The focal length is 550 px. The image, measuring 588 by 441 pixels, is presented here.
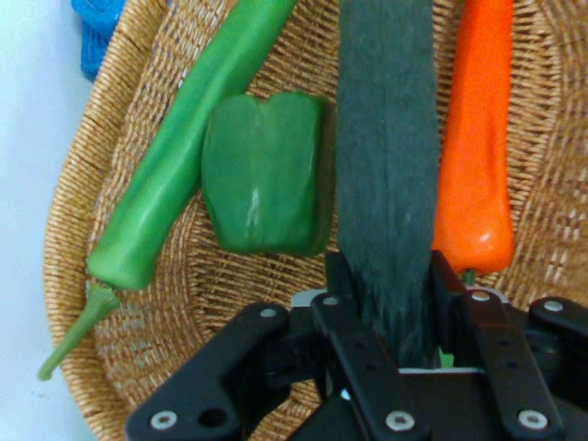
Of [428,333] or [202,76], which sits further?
[202,76]

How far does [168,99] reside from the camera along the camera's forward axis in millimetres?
315

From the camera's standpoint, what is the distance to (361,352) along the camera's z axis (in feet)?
0.39

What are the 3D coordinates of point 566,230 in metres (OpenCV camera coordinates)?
(0.133, 0.005, 0.274)

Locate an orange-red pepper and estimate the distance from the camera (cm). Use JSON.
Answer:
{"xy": [475, 137], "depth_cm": 26.4}

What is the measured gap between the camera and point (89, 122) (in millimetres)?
285

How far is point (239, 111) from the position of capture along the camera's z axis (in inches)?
10.52

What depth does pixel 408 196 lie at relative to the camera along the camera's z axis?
0.17 metres

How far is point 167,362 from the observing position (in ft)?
1.03

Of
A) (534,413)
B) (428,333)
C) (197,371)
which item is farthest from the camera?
(428,333)

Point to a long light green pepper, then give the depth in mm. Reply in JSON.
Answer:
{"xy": [175, 175], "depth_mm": 285}

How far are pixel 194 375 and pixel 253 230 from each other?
0.15 metres

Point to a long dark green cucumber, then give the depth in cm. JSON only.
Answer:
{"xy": [385, 164], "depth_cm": 17.4}

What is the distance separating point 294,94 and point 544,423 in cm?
19.9

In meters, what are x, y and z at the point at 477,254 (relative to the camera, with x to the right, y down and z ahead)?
(0.080, 0.015, 0.245)

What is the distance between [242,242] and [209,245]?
0.227 ft

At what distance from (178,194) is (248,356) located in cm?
17.4

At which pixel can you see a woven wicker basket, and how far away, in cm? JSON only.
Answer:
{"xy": [73, 229], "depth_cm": 28.9}

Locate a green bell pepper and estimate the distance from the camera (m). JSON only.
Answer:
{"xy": [266, 175], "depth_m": 0.260}

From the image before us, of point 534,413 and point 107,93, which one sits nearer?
point 534,413

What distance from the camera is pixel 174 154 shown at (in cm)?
28.5

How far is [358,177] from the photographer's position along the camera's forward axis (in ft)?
0.59
